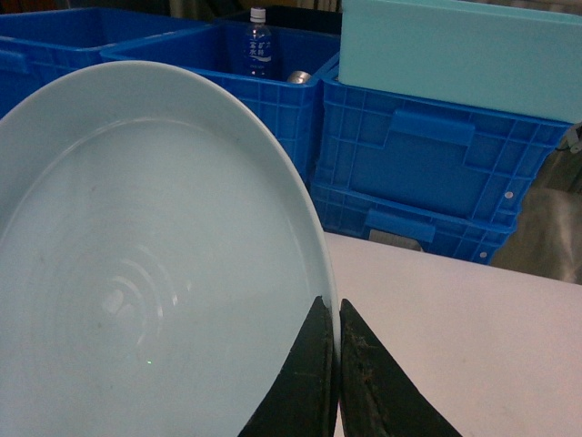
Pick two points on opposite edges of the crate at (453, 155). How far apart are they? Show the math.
True span ≈ 29.3 cm
Opposite edges: (324, 125), (534, 175)
Span in the image = √((534 - 324)² + (175 - 125)²) = 216 px
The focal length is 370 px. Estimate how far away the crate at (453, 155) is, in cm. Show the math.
Distance = focal length · true span / span in the image = 370 · 29.3 / 216 = 50.2 cm
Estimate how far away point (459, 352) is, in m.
0.409
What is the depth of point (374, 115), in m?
0.496
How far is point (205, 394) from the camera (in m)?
0.114
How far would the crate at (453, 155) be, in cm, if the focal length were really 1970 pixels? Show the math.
Distance = focal length · true span / span in the image = 1970 · 29.3 / 216 = 267.2 cm
